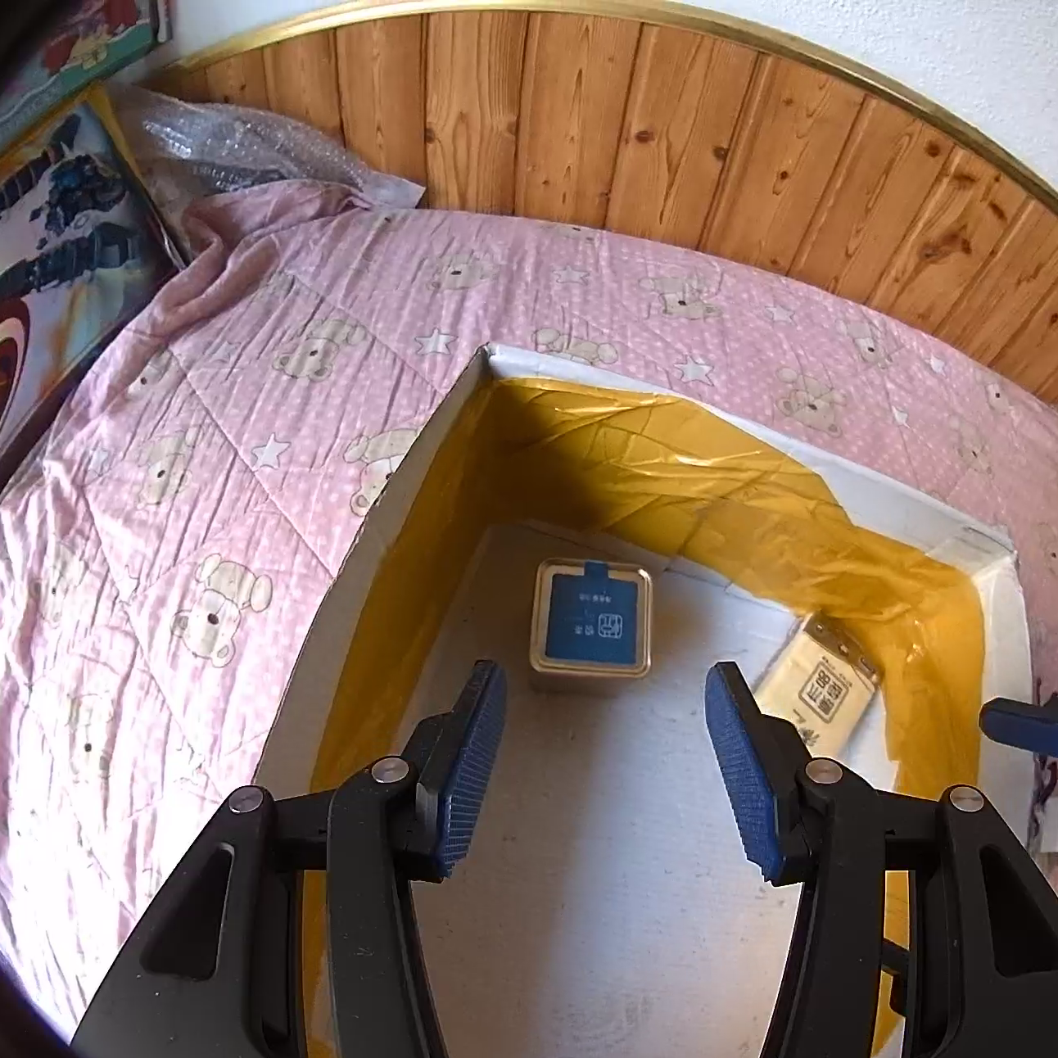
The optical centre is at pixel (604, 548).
quick one: x, y, z of the blue lid from the camera in meters? axes x right, y down, z forward.

-0.003, 0.032, 0.192

Assuming the axes x right, y down, z forward, what is the location of the beige tissue pack in meters relative to the camera?

0.108, 0.072, 0.217

